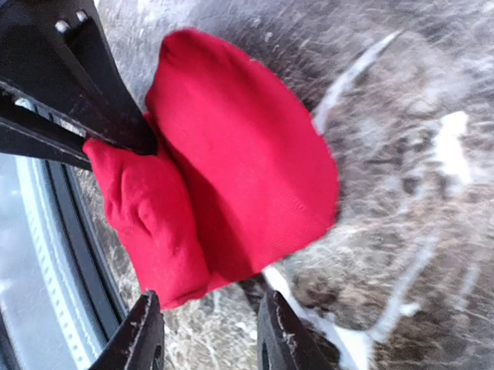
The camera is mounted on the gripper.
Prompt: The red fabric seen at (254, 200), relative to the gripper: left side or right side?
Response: right

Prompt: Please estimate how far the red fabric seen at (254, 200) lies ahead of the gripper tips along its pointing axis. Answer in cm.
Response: 2.8

